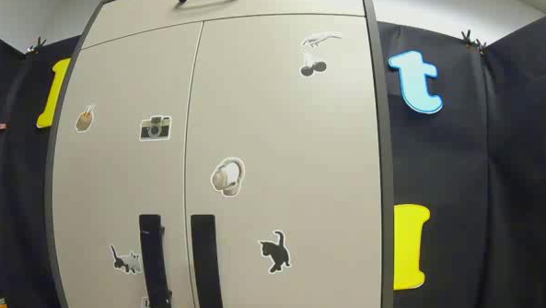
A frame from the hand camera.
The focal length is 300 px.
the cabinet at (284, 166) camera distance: 368mm.
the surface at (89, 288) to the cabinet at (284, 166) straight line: 377mm.
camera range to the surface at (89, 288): 357mm.
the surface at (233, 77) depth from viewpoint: 404mm.
